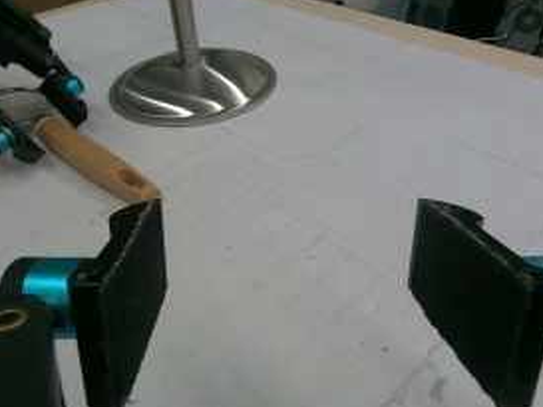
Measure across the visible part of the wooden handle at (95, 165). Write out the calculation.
Physical size ≈ 2.2 cm
Opposite edges: (88, 177), (107, 149)
Size in the image = √((107 − 88)² + (177 − 149)²) = 34 px
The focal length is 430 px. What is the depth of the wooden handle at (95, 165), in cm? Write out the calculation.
Depth = focal length × physical size ÷ size in the image = 430 × 2.2 ÷ 34 = 27.8 cm
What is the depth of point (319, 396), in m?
0.173
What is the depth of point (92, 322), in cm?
7.2
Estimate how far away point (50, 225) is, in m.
0.262
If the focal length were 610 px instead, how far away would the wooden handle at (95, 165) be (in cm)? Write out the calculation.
Depth = focal length × physical size ÷ size in the image = 610 × 2.2 ÷ 34 = 39.5 cm
